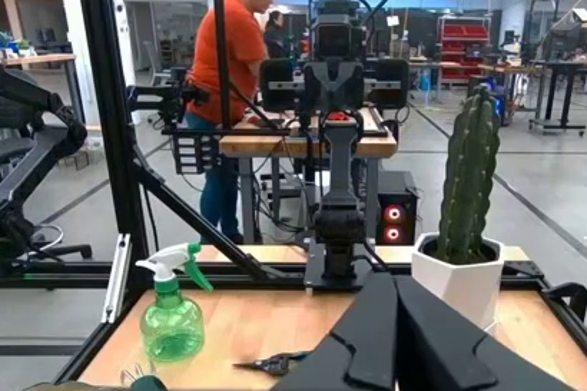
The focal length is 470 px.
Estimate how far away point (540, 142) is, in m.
5.650
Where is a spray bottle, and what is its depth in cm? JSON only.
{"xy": [169, 317], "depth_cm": 65.3}
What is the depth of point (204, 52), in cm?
207.2
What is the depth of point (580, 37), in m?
5.534
